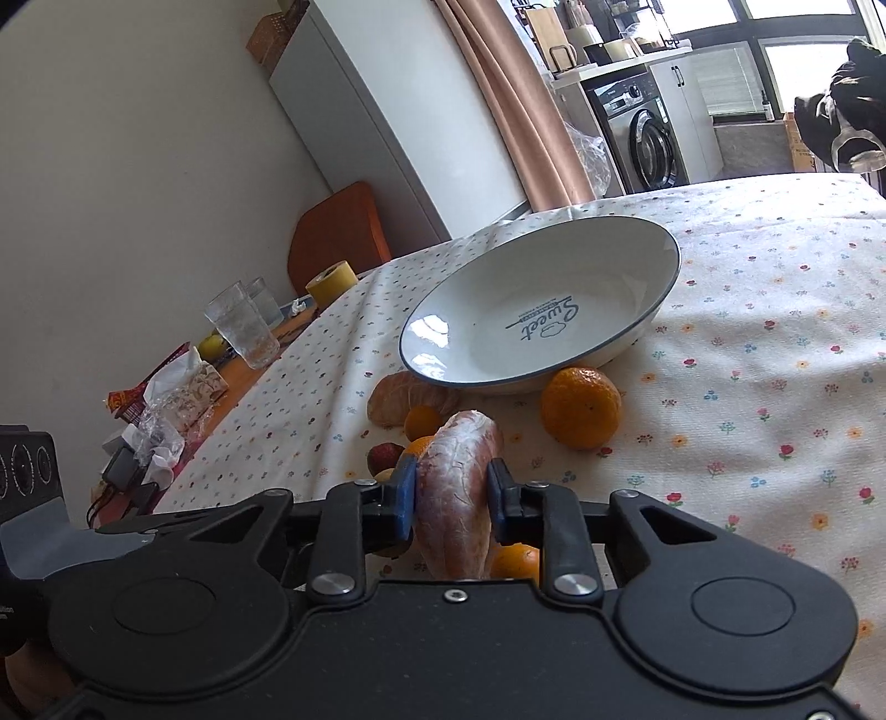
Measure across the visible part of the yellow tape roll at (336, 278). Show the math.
Actual size ≈ 7.5 cm
Edges: (312, 297), (352, 270)
Size in pixels = √((352 − 312)² + (297 − 270)²) = 48 px
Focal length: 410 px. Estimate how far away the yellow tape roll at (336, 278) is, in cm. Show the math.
Distance = focal length × actual size / size in pixels = 410 × 7.5 / 48 = 64.1 cm
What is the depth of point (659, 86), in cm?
148.3
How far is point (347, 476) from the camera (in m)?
0.260
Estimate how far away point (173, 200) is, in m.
1.038
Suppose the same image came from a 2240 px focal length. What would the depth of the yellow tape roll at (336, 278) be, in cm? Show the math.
Distance = focal length × actual size / size in pixels = 2240 × 7.5 / 48 = 350.0 cm
